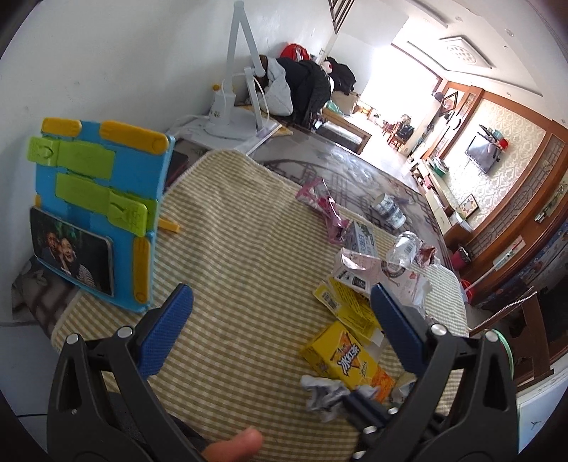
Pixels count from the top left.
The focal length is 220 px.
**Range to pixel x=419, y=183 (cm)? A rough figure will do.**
~316 cm

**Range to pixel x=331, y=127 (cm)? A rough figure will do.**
~191 cm

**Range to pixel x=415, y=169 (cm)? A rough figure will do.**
~344 cm

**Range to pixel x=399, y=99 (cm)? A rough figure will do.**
~386 cm

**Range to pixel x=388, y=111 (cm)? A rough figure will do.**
~411 cm

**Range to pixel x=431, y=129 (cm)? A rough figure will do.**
~368 cm

